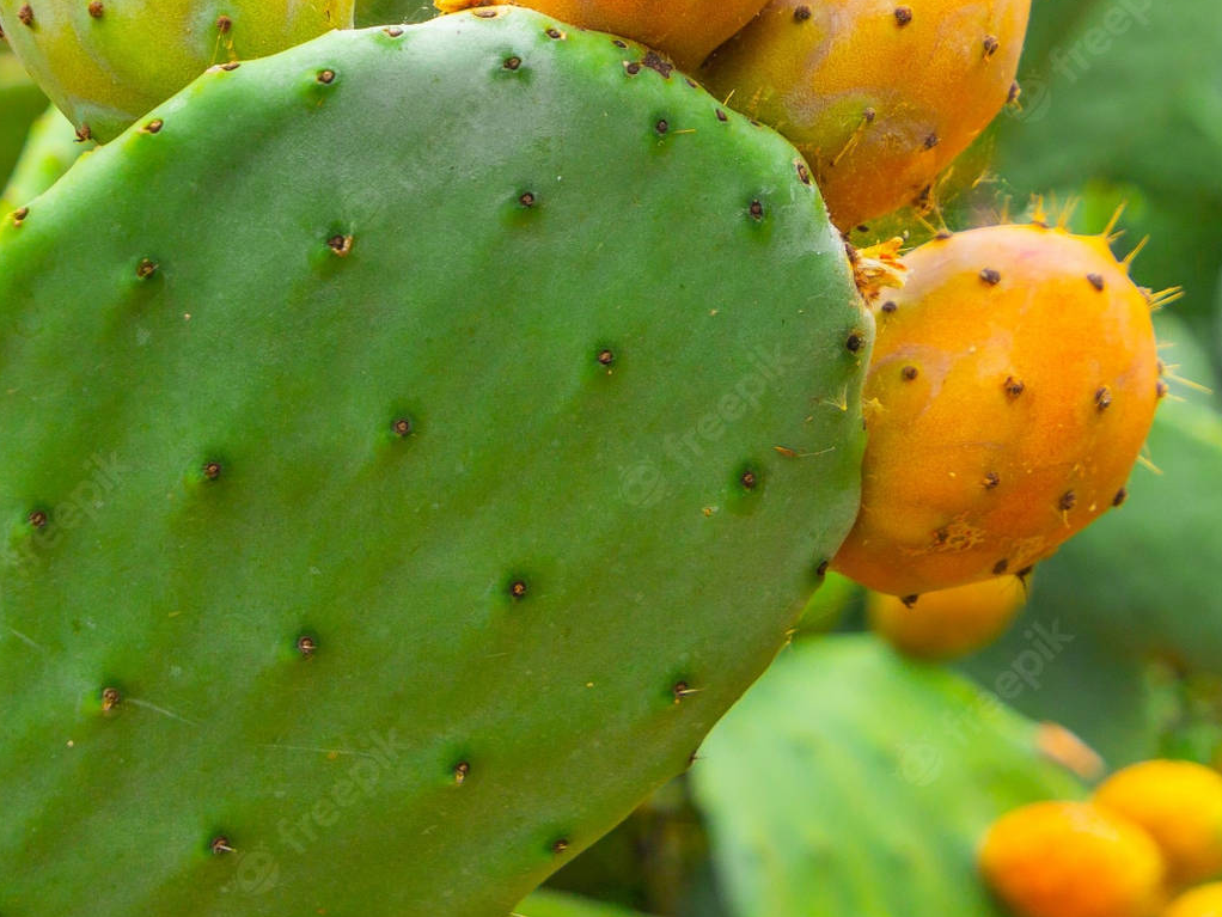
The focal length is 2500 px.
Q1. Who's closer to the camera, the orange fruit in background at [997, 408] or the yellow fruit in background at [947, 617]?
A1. orange fruit in background

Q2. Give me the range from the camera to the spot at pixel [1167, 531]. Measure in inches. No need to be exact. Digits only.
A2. 34

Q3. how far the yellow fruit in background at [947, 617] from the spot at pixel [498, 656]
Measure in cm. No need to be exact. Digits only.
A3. 35

